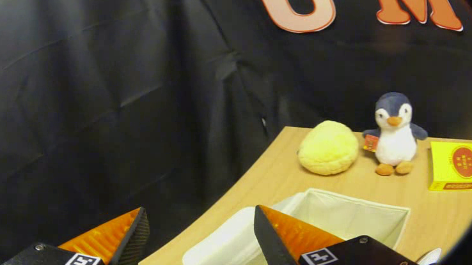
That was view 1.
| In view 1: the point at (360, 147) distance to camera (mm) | 580 |
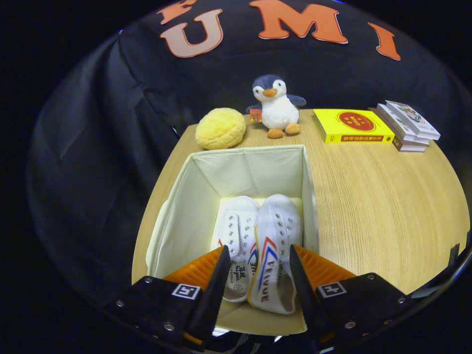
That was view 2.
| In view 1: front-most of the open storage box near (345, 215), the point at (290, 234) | point at (290, 234) |
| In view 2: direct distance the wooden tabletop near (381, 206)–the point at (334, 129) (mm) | 291 |
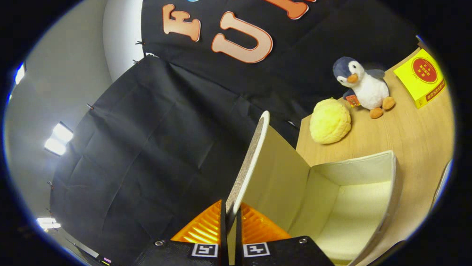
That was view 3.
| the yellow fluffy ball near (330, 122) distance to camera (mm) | 422 |
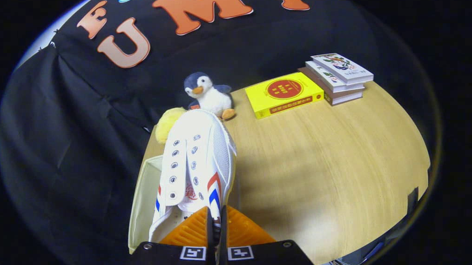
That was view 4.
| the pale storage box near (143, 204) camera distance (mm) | 256 |
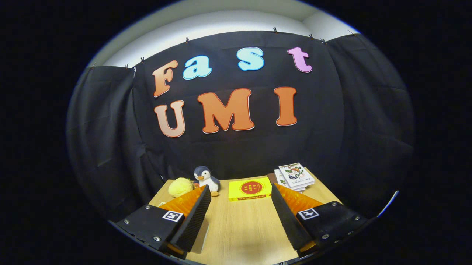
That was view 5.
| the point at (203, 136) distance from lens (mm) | 851 |
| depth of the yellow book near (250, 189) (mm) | 632 |
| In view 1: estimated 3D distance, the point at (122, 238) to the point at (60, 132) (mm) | 685 |
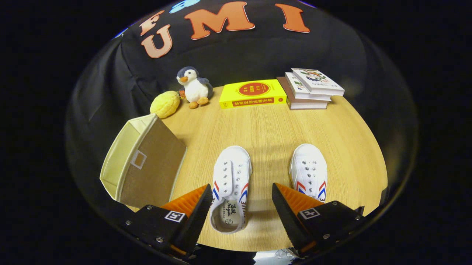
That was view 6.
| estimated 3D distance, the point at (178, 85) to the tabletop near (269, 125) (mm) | 792 |
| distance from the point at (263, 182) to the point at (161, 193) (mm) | 272 |
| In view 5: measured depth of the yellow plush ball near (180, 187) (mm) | 587 |
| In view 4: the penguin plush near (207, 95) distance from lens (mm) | 520 |
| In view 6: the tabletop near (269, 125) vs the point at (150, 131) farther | tabletop near (269, 125) |
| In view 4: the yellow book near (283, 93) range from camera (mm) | 520 |
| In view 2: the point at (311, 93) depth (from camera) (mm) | 570 |
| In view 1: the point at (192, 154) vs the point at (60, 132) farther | point at (192, 154) |
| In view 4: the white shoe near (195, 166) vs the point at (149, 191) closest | white shoe near (195, 166) |
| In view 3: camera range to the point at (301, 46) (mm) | 543 |
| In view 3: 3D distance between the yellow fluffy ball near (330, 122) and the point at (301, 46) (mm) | 419 |
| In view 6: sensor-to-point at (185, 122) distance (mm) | 477 |
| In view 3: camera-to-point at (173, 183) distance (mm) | 756 |
